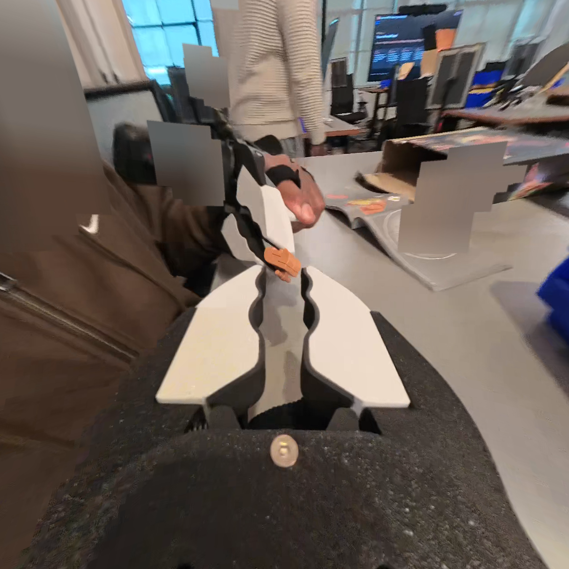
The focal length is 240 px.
Judging by eye, the pale ribbed sweater at <277, 68> is 85.4 centimeters from the camera.
The camera's distance to the grey table at <431, 338> comes out to 23.3 centimeters.
The open booklet at <385, 221> lies at roughly 36.6 centimeters from the camera.
The camera's distance to the cardboard box at <406, 166> comes out to 62.5 centimeters.
Comparing the spot at <472, 386> and the spot at <73, 378>, the more distant object is the spot at <472, 386>.
Of the pair the spot at <52, 278> and the spot at <142, 11>, the one farther out is the spot at <142, 11>.
The estimated distance from the pale ribbed sweater at <277, 68> to the open booklet at <385, 221> is 85.5 centimeters.
Judging by eye, the spot at <423, 108> is 210.5 centimeters from the camera.
